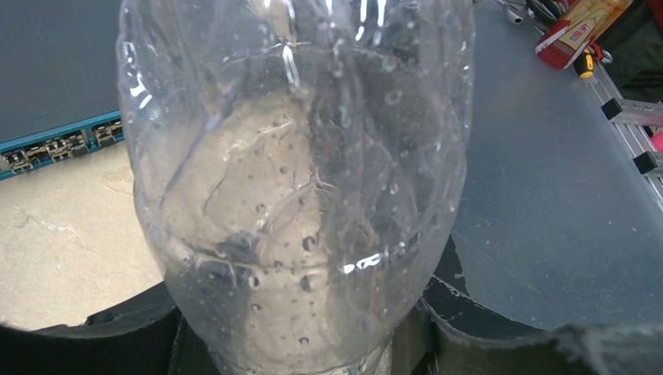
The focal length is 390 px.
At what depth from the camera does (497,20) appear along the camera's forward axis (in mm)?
735

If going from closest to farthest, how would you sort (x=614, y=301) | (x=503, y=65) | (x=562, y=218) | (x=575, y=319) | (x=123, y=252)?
(x=123, y=252) → (x=575, y=319) → (x=614, y=301) → (x=562, y=218) → (x=503, y=65)

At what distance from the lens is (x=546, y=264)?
466 millimetres

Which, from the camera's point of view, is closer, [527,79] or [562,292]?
[562,292]

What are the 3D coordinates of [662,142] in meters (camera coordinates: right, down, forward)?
(0.589, -0.080, 0.680)

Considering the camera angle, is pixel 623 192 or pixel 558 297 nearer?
pixel 558 297

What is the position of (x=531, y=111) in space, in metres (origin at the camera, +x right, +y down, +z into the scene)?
(0.320, -0.122, 0.617)

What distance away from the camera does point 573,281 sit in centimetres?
46.5

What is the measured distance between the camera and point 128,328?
0.07m

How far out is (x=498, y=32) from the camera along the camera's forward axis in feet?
2.34

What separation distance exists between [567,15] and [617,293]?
47.0cm

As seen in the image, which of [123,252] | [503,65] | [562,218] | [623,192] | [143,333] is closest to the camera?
[143,333]

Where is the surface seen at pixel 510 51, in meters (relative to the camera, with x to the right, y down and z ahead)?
(0.322, -0.244, 0.690)

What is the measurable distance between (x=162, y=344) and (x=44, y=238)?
31.9cm

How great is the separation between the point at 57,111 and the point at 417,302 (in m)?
0.36

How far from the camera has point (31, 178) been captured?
33.6 cm

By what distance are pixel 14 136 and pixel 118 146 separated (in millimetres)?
83

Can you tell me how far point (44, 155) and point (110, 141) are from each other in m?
0.05

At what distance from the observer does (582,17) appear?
0.64 metres

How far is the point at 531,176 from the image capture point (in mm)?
537

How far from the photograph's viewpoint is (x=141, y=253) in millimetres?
334
